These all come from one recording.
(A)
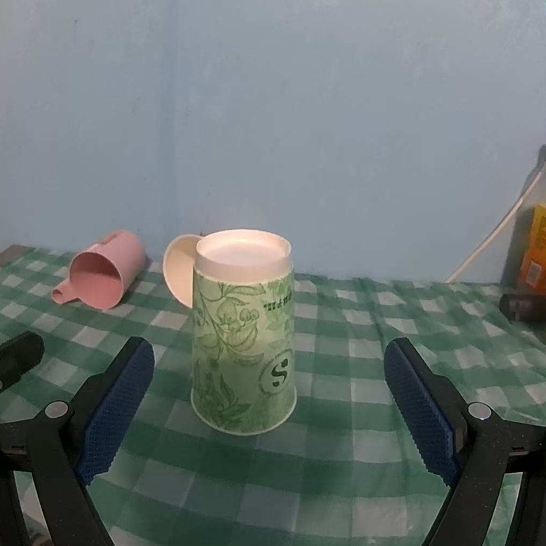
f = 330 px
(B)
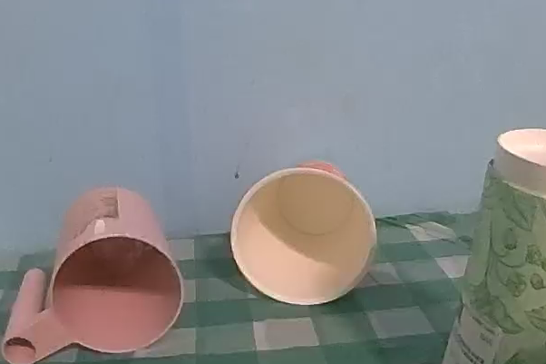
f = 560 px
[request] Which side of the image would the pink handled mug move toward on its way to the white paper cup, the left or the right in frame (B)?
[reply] right
